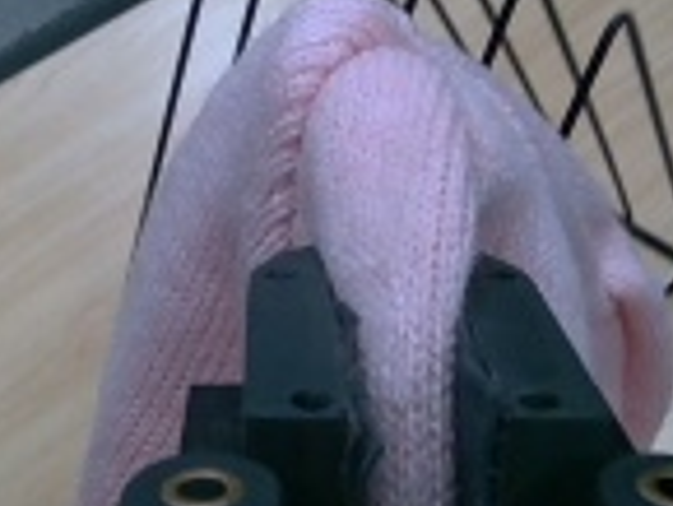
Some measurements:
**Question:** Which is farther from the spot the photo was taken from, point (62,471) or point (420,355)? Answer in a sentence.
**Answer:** Between point (62,471) and point (420,355), the object deeper in the scene is point (62,471).

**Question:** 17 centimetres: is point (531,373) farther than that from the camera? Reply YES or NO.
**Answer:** NO

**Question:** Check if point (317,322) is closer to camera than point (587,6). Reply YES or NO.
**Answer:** YES

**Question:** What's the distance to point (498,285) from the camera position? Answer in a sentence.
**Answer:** The distance between the lens and point (498,285) is 9.9 centimetres.

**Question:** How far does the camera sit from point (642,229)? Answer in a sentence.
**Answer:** The distance between the lens and point (642,229) is 44.7 centimetres.

